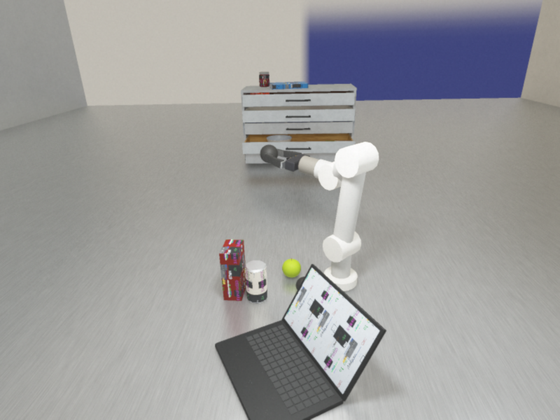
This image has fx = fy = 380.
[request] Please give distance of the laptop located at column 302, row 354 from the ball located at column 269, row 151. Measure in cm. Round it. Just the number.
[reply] 70
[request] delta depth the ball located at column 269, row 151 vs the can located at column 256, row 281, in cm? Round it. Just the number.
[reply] 20
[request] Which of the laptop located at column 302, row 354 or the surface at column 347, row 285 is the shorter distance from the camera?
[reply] laptop located at column 302, row 354
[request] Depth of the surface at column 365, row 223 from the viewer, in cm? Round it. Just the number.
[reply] 168
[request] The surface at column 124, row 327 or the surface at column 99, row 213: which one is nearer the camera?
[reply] surface at column 124, row 327
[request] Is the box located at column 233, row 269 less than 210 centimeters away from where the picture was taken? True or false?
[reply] true
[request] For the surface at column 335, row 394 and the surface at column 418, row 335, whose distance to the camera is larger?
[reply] surface at column 418, row 335
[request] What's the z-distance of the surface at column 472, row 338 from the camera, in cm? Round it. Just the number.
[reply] 102
